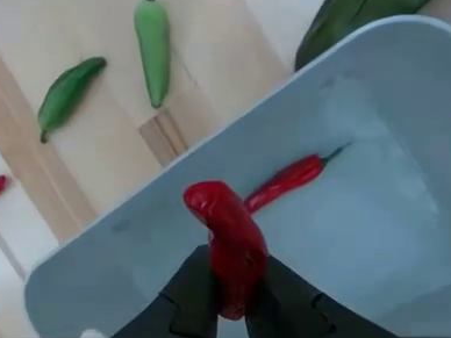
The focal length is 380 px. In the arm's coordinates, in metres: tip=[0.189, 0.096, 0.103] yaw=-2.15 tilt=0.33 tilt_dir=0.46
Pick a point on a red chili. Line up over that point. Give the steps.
Red chili: pixel (226, 236)
Spot straight below the gripper: (265, 200)
Error right in the picture ≈ 0.004 m
Error up in the picture ≈ 0.014 m (as if seen from straight overhead; perspective puts the point's pixel below the landing spot)
Picture right, in the arm's axes = (cos(yaw), sin(yaw)) = (cos(-2.15), sin(-2.15)) = (-0.547, -0.837)
Picture up, in the arm's axes = (-sin(yaw), cos(yaw)) = (0.837, -0.547)
Move = error right × picture right + error up × picture up = 0.004 × (-0.547, -0.837) + 0.014 × (0.837, -0.547) = (0.010, -0.011) m
Target = tip + move = (0.189, 0.096) + (0.010, -0.011) = (0.199, 0.085) m
Distance to move = √(0.010² + (-0.011)²) = 0.015 m
Lined up before the move (within 0.02 m)? 0.015 < 0.02, so yes
